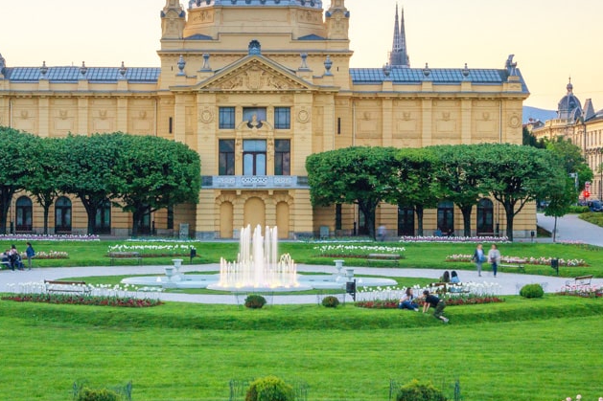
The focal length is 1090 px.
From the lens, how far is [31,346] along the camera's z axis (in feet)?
104

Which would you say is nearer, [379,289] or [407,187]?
[379,289]

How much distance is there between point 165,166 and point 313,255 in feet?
60.1

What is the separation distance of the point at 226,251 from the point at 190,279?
1827 centimetres

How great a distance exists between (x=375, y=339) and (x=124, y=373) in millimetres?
9319

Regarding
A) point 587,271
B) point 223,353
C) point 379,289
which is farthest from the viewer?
point 587,271

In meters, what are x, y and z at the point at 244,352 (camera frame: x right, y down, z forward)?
(-1.60, 4.29, 30.84)

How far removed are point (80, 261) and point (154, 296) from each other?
18276 millimetres

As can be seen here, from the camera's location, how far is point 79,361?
95.8 ft

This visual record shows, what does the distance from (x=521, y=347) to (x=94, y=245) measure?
4319 centimetres

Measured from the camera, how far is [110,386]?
2547 centimetres

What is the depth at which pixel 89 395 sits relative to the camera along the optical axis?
2172 cm

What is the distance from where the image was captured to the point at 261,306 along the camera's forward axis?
127 feet

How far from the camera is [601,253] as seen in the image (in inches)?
2678

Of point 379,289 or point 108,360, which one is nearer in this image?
point 108,360

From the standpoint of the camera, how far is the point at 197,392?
25040mm

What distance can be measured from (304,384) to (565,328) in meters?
14.1

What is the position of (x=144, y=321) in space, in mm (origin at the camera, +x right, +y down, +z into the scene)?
(-5266, 4044, 36419)

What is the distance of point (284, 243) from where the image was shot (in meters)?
77.9

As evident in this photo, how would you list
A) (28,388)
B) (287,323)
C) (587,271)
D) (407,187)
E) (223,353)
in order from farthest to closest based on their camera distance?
(407,187), (587,271), (287,323), (223,353), (28,388)

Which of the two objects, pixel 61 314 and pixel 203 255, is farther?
pixel 203 255

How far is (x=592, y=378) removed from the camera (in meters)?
27.3

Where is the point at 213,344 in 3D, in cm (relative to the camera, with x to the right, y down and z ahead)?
(-264, 429, 3258)
